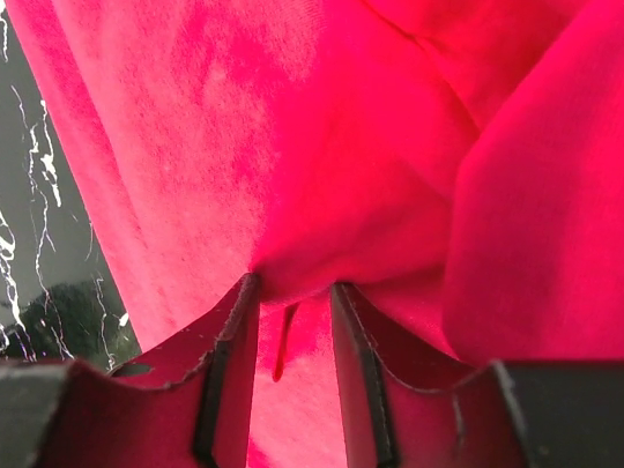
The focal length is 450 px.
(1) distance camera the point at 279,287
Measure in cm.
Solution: 14.9 centimetres
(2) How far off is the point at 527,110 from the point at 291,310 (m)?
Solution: 0.097 metres
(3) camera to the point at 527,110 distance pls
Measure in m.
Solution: 0.098 metres
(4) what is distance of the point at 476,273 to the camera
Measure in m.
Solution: 0.116 metres
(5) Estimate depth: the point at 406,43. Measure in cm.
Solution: 10.8 centimetres
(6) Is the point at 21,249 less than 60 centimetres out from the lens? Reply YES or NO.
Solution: YES
